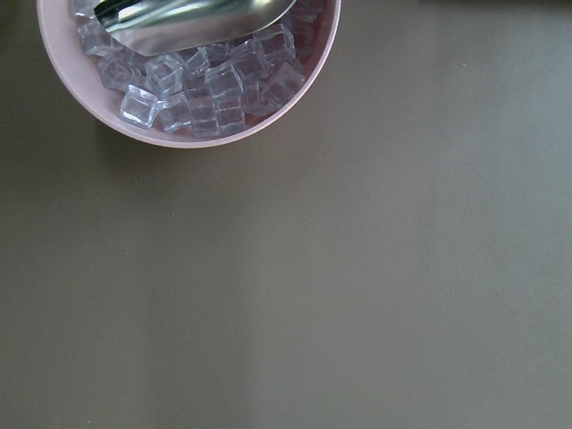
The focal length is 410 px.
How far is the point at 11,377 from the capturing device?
372mm

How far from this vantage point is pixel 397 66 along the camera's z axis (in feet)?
1.172

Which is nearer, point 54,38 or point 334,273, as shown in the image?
point 54,38

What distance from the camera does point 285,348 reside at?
365 millimetres

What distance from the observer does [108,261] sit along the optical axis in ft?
1.206

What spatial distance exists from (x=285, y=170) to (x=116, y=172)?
0.490 ft

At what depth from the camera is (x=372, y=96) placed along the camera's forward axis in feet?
1.176

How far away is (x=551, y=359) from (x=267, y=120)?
1.055 ft

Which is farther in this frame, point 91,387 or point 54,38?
point 91,387

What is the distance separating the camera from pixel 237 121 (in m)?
0.315

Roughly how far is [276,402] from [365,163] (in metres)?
0.226

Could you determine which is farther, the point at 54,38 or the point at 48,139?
the point at 48,139

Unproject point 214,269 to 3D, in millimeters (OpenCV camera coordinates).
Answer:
(-64, 50, 365)

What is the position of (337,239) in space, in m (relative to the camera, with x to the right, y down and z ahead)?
(0.044, 0.023, 0.362)

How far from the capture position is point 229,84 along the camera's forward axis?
307mm

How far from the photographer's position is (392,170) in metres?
0.359

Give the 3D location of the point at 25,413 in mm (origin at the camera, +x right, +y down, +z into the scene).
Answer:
(-238, 182, 373)

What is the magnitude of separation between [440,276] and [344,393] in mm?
133

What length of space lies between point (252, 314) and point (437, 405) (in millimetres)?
181

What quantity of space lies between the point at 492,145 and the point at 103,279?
361 millimetres

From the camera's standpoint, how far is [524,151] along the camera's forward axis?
14.02 inches
